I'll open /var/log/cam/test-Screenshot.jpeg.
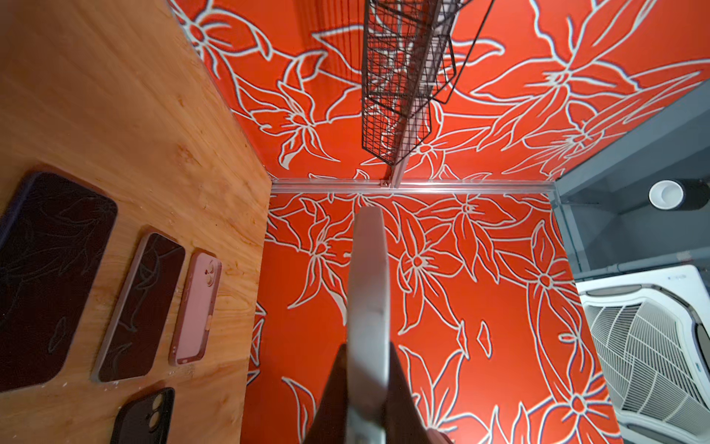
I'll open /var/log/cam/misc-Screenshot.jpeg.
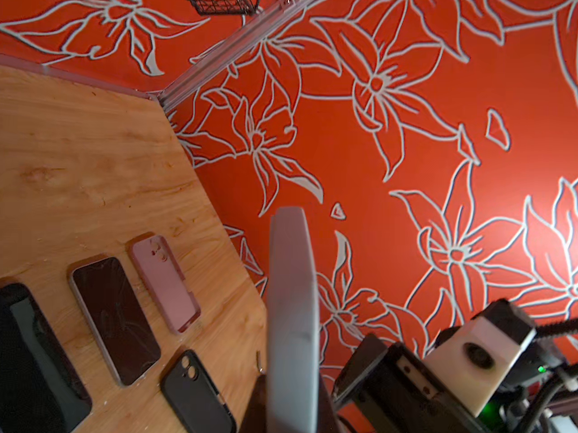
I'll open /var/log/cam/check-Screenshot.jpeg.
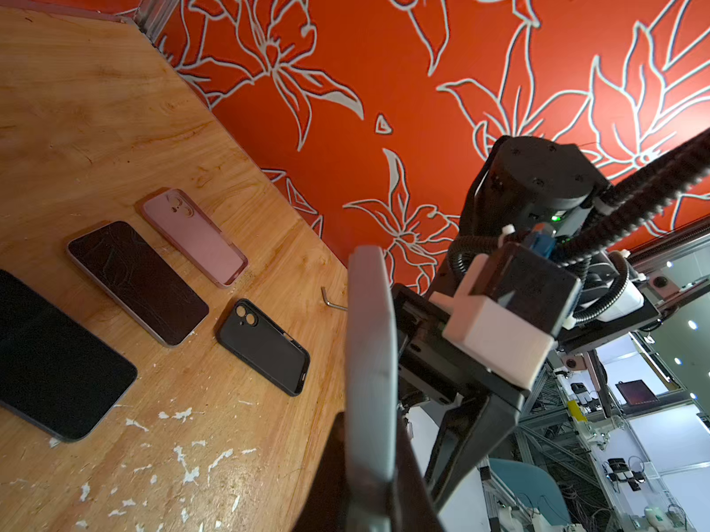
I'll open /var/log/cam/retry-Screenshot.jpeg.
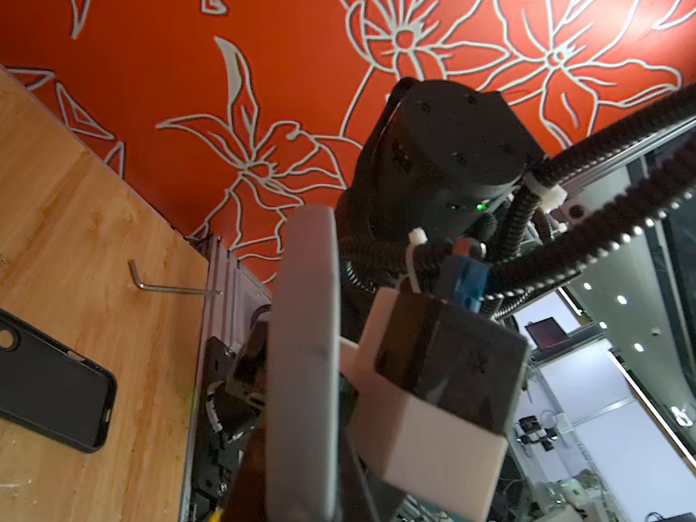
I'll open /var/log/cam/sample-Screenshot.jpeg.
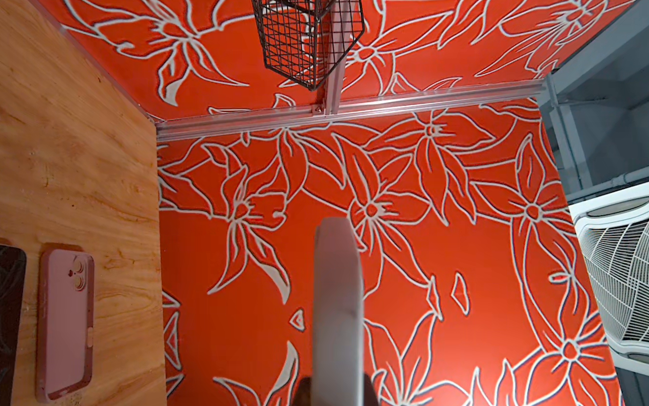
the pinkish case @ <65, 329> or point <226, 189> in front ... The pinkish case @ <65, 329>
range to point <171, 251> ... 734 mm
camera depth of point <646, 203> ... 1664 mm
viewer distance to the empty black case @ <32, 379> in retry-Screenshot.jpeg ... 366 mm
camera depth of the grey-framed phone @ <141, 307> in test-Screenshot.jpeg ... 285 mm
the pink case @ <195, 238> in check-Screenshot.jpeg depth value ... 438 mm
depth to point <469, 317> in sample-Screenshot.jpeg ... 725 mm
